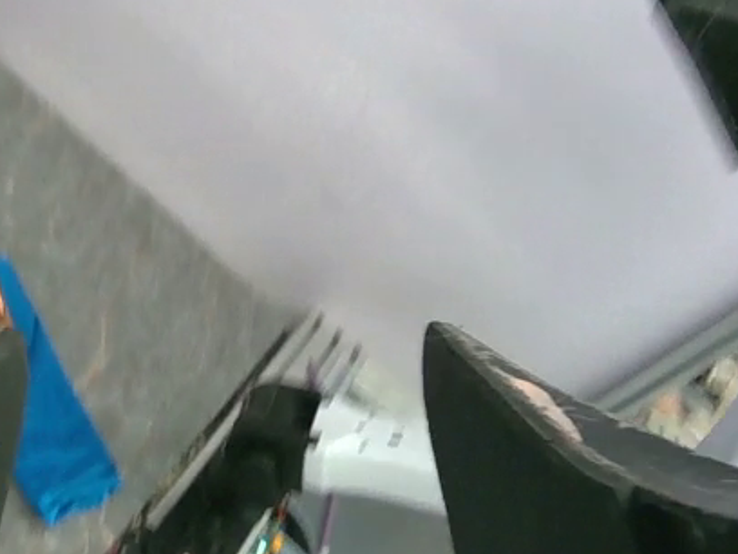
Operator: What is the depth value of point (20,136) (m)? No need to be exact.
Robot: Around 0.85 m.
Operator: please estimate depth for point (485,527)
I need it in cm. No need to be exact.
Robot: Roughly 12 cm from the viewpoint.
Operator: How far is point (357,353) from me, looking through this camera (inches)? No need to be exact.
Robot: Close to 39 in.
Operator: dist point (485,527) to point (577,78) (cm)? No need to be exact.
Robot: Roughly 70 cm in a straight line.
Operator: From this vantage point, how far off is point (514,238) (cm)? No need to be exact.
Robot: Maybe 85 cm.
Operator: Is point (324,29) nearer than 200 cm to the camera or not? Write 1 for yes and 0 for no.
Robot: 1
